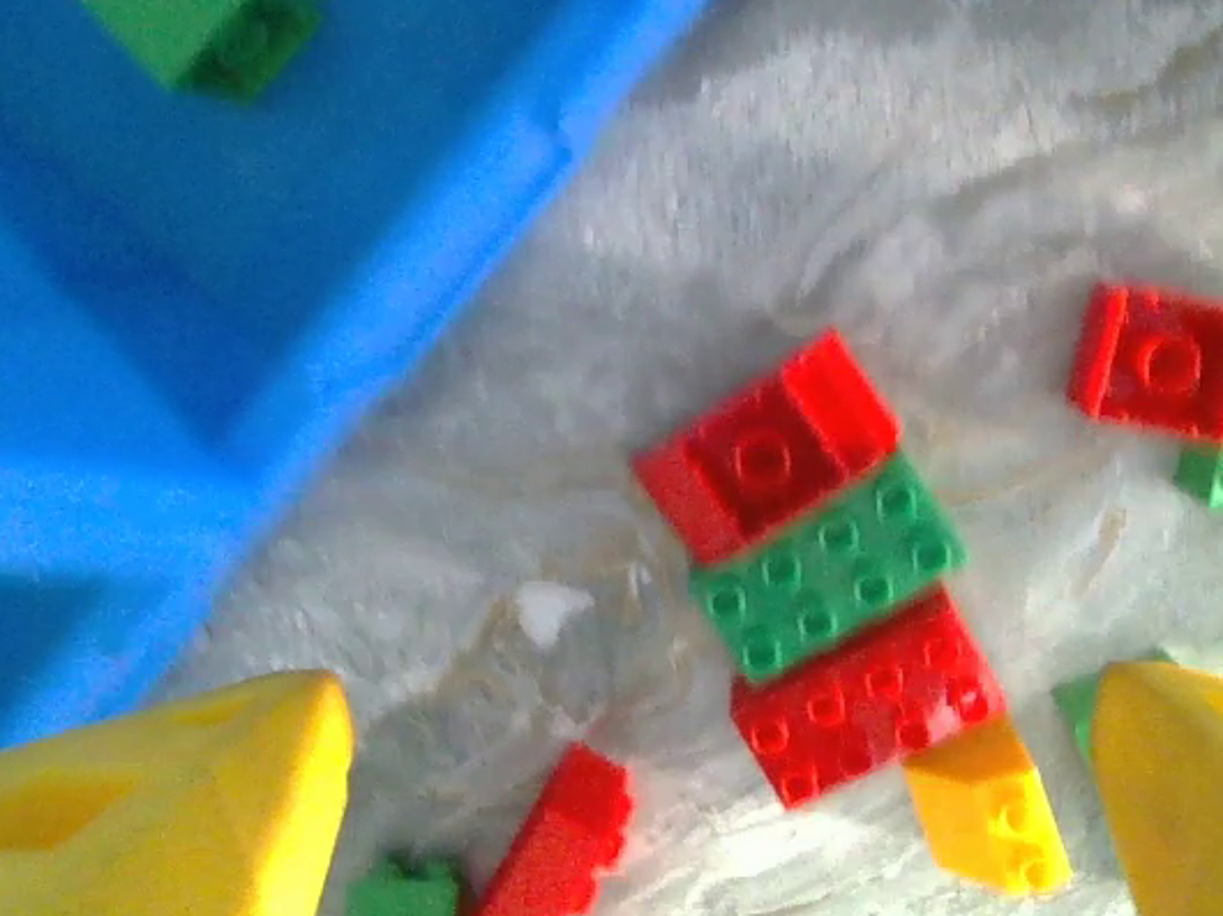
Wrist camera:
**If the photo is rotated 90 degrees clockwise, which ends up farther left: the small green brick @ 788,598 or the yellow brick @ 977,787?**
the yellow brick

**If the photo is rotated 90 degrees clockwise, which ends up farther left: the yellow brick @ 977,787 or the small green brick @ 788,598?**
the yellow brick

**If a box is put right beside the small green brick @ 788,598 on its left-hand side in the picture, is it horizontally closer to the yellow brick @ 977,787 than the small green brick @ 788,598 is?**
no

